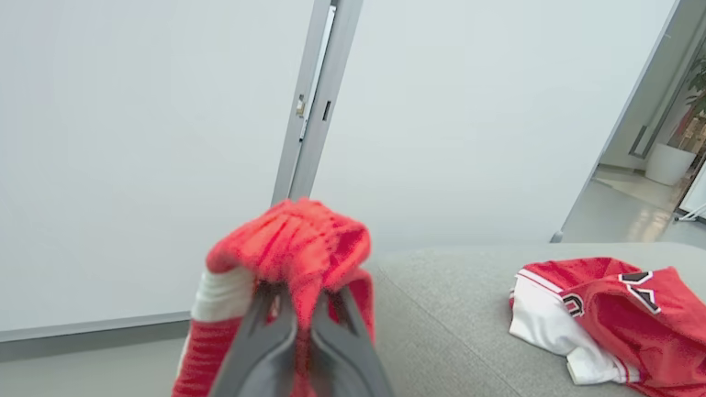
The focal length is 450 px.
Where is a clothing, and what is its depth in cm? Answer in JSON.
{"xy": [641, 337], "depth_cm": 41.2}
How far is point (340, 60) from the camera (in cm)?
74.3
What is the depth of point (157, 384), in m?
0.762
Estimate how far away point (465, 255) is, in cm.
66.0
